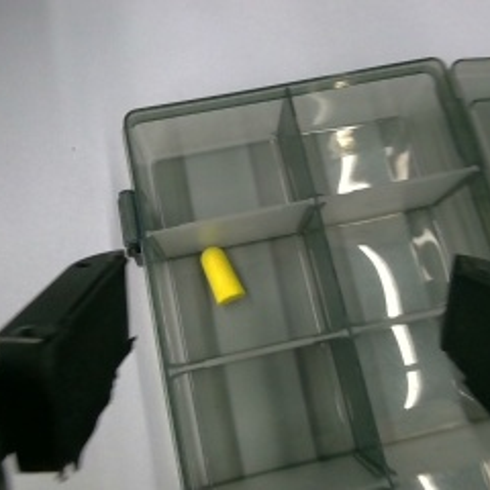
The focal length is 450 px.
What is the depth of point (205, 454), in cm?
18.0
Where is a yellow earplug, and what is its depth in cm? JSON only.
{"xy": [225, 286], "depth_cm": 18.1}
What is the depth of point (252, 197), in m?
0.205
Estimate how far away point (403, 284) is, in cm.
19.6
